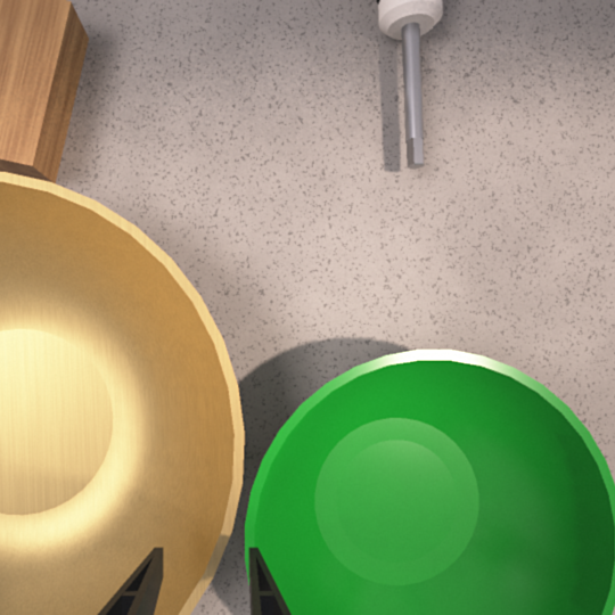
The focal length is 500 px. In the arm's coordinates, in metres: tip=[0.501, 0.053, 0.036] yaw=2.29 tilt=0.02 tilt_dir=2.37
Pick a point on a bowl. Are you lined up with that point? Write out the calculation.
Bowl: pixel (17, 404)
Going straight down, the gripper lands at: (207, 547)
Gap right in the picture: about -0.073 m
Gap up in the picture: about 0.038 m
Picture right, in the arm's axes = (cos(yaw), sin(yaw)) = (cos(2.29), sin(2.29)) = (-0.659, 0.752)
Picture up, in the arm's axes = (-sin(yaw), cos(yaw)) = (-0.752, -0.659)
Move = gap right * picture right + gap up * picture up = -0.073 * (-0.659, 0.752) + 0.038 * (-0.752, -0.659) = (0.020, -0.080) m
Goal = tip + move = (0.501, 0.053) + (0.020, -0.080) = (0.521, -0.027) m
Distance to move = sqrt(0.020^2 + (-0.080)^2) = 0.082 m
Lined up (within 0.02 m)? 0.082 >= 0.02, so no
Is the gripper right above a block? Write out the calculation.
Block: pixel (17, 87)
Going straight down, the gripper lands at: (207, 547)
Gap right in the picture: about -0.066 m
Gap up in the picture: about 0.151 m
Picture right, in the arm's axes = (cos(yaw), sin(yaw)) = (cos(2.29), sin(2.29)) = (-0.659, 0.752)
Picture up, in the arm's axes = (-sin(yaw), cos(yaw)) = (-0.752, -0.659)
Move = gap right * picture right + gap up * picture up = -0.066 * (-0.659, 0.752) + 0.151 * (-0.752, -0.659) = (-0.070, -0.149) m
Goal = tip + move = (0.501, 0.053) + (-0.070, -0.149) = (0.431, -0.096) m
Distance to move = sqrt((-0.070)^2 + (-0.149)^2) = 0.165 m
Lined up (within 0.02 m)? 0.165 >= 0.02, so no
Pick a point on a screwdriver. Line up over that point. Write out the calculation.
Screwdriver: pixel (409, 29)
Going straight down, the gripper lands at: (207, 547)
Gap right in the picture: about 0.075 m
Gap up in the picture: about 0.176 m
Picture right, in the arm's axes = (cos(yaw), sin(yaw)) = (cos(2.29), sin(2.29)) = (-0.659, 0.752)
Picture up, in the arm's axes = (-sin(yaw), cos(yaw)) = (-0.752, -0.659)
Move = gap right * picture right + gap up * picture up = 0.075 * (-0.659, 0.752) + 0.176 * (-0.752, -0.659) = (-0.182, -0.060) m
Goal = tip + move = (0.501, 0.053) + (-0.182, -0.060) = (0.319, -0.007) m
Distance to move = sqrt((-0.182)^2 + (-0.060)^2) = 0.192 m
Lined up before moving (within 0.02 m)? 0.192 >= 0.02, so no
